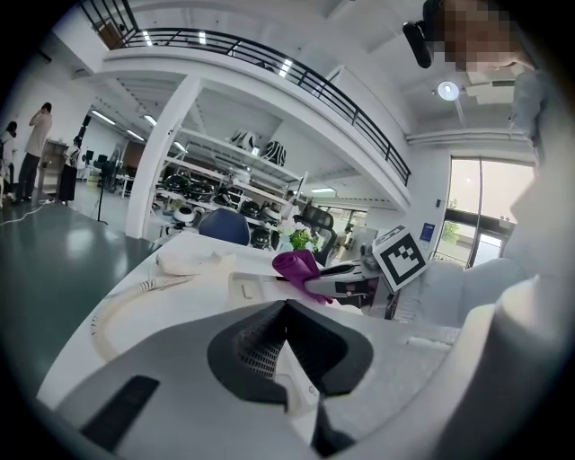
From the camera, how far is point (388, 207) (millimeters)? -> ~3340 mm
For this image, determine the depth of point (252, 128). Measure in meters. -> ~2.619 m
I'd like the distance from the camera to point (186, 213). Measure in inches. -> ~64.8 in
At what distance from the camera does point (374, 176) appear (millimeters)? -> ~2277 mm
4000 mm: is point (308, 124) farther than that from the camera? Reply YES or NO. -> NO
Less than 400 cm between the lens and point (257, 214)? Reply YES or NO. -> YES
